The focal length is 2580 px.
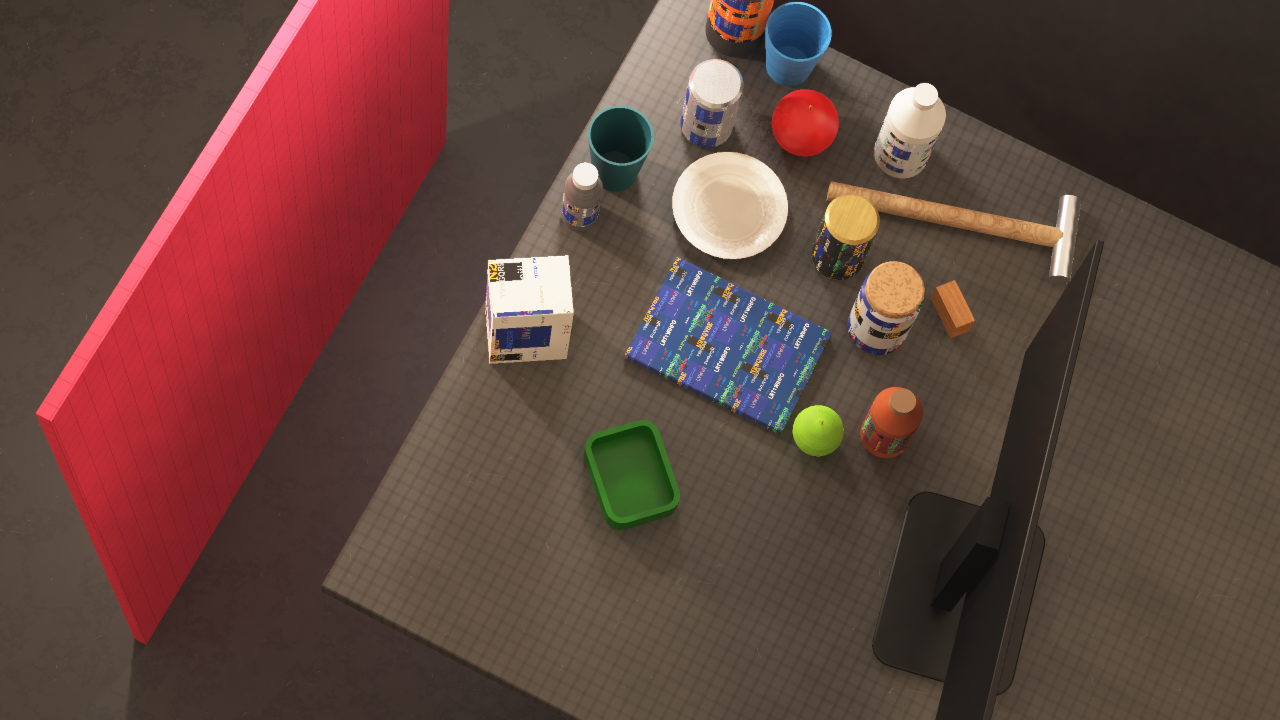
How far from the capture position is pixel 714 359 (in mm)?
3111

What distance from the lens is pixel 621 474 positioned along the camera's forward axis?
3.062 m

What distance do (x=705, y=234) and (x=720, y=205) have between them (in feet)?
0.151

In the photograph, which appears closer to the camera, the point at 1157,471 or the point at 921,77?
the point at 1157,471

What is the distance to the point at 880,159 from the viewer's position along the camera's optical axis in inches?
126.49

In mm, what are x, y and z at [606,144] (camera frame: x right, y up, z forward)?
(-41, 266, 3183)

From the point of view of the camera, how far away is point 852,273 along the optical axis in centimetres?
315.7

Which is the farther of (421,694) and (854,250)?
(421,694)

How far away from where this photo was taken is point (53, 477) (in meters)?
3.928

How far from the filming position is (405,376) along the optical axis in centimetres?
402.8

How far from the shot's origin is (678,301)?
313.2 cm

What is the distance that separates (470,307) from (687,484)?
1085mm

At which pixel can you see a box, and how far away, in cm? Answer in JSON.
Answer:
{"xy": [528, 309], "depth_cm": 296.0}

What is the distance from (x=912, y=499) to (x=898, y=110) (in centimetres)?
46.9

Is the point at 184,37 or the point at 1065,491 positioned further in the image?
the point at 184,37

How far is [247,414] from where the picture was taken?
3.759m

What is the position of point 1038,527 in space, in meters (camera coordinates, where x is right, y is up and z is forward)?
(0.475, -0.200, 3.074)

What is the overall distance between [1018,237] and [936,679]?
57.0 centimetres

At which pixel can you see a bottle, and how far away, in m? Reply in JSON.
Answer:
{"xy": [910, 131], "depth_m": 3.111}
